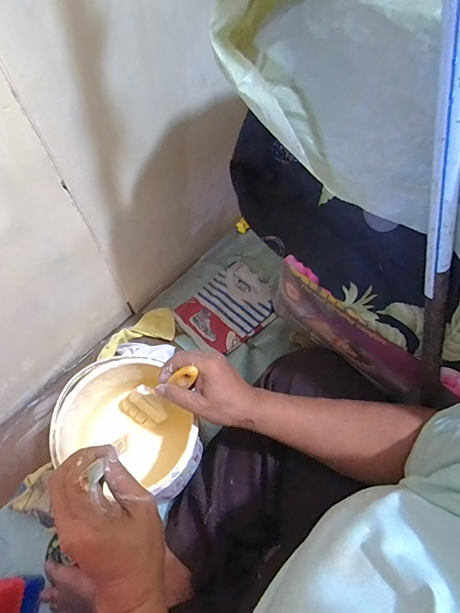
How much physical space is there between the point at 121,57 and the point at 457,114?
0.393 m

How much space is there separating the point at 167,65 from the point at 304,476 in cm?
58.8

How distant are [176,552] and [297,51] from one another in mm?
598

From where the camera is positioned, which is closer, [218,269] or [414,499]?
[414,499]

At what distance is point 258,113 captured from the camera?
0.294m

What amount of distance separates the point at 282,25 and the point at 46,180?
0.325m

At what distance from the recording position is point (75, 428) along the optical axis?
0.485 meters

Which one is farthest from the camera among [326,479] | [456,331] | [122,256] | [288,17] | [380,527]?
[122,256]

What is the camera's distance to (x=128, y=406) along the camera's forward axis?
52.4 centimetres

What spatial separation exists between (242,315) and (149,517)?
1.572 ft

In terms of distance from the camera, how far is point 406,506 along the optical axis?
0.835ft

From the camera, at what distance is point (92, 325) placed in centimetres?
67.1

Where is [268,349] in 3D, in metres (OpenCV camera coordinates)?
(0.079, 0.087, 0.695)

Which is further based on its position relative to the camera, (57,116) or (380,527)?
(57,116)

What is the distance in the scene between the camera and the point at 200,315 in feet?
2.390

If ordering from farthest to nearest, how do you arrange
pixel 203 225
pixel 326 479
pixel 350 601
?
1. pixel 203 225
2. pixel 326 479
3. pixel 350 601

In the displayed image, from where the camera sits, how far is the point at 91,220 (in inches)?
20.67

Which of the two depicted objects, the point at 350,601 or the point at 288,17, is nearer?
the point at 350,601

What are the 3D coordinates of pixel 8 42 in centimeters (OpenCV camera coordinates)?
(-21.4, -25.6, 33.0)

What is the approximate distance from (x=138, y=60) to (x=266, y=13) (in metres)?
0.210

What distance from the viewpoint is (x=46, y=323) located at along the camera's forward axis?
1.881 ft

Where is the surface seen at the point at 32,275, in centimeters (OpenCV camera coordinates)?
(-28.9, -4.5, 50.1)

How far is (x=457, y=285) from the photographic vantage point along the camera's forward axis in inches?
12.19
